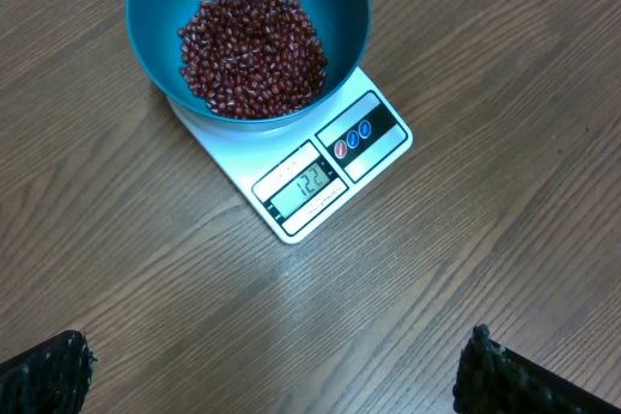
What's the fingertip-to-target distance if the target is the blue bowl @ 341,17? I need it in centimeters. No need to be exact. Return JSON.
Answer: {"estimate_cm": 29}
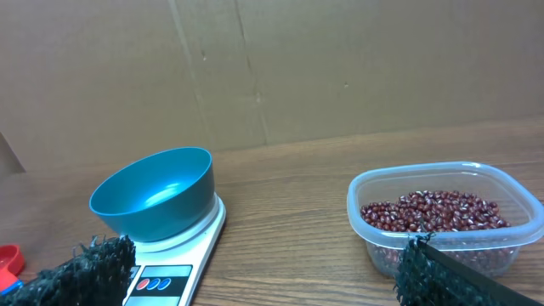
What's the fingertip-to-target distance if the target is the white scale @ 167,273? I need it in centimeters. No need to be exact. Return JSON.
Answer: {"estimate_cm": 28}
